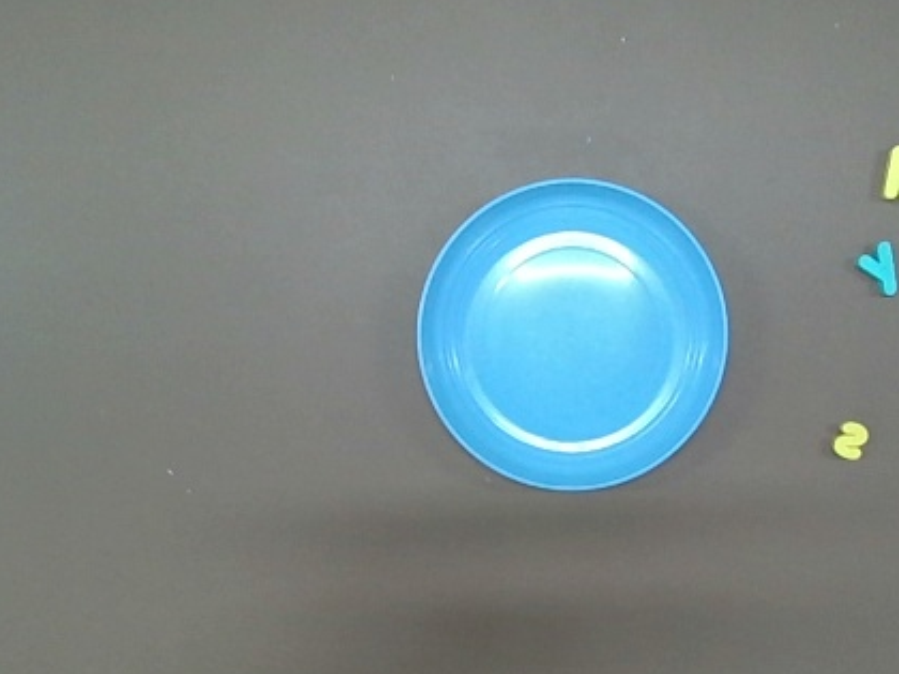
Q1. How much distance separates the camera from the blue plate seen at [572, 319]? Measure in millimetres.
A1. around 543 millimetres

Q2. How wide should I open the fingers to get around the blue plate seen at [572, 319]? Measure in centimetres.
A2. around 19.6 centimetres

